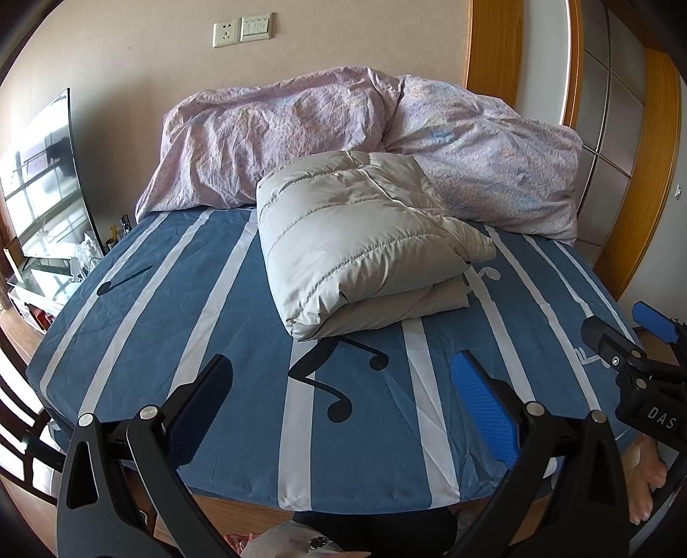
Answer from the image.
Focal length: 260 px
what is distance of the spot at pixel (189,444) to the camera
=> Approx. 64 mm
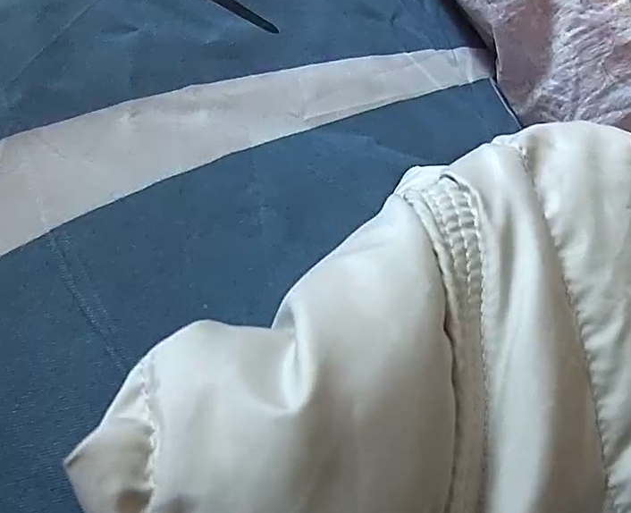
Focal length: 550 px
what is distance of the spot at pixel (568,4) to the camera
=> Approx. 328 mm
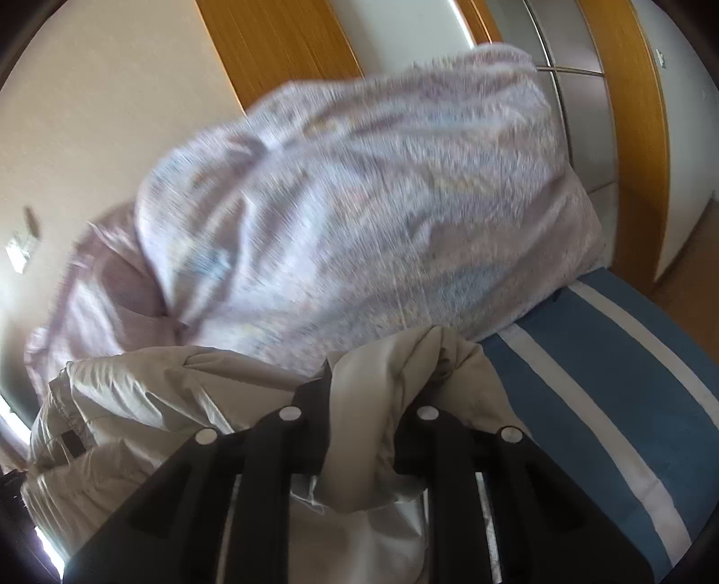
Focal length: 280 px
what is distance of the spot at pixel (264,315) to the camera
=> Approx. 257 mm
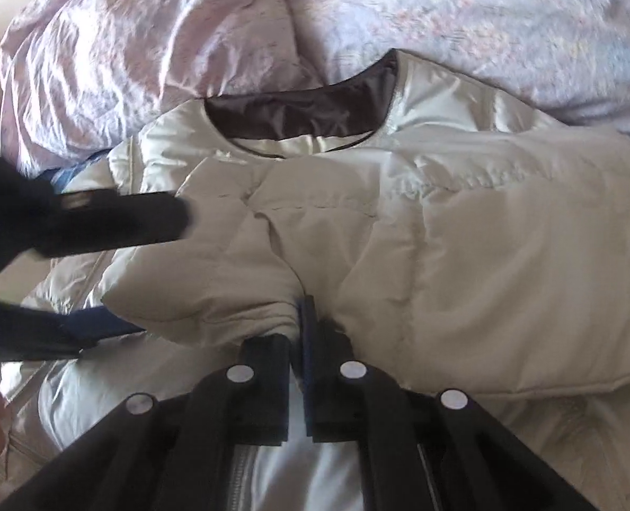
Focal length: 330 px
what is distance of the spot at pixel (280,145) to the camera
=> Approx. 262 mm
